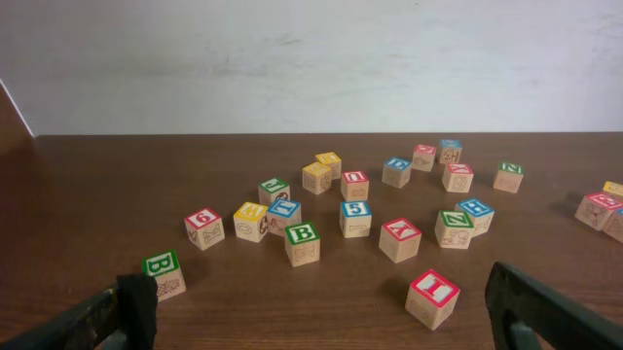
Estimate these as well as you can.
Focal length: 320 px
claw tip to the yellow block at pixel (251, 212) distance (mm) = 270
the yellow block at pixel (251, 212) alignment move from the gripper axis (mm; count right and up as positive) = [-67, -122]
